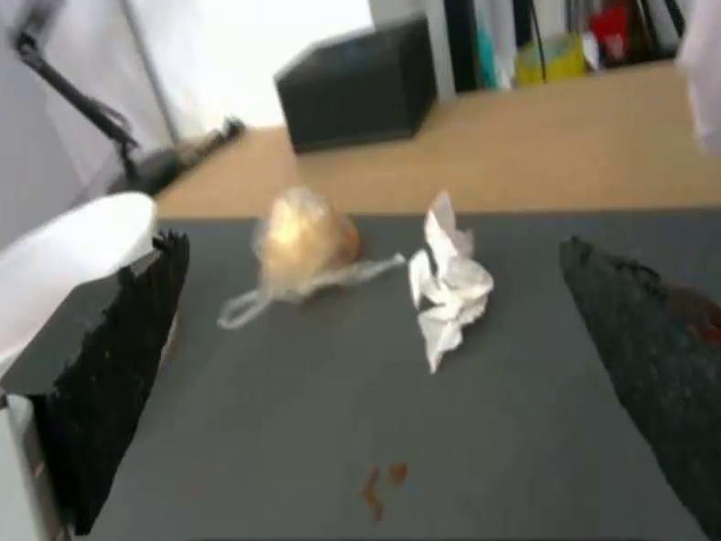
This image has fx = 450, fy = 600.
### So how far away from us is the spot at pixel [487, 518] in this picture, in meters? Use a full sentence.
The z-distance from the camera to the spot at pixel [487, 518] is 0.233 meters.

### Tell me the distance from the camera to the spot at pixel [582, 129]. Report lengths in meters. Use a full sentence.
The spot at pixel [582, 129] is at a depth of 0.476 meters.

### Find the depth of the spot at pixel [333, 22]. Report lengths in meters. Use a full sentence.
The spot at pixel [333, 22] sits 0.709 meters from the camera.

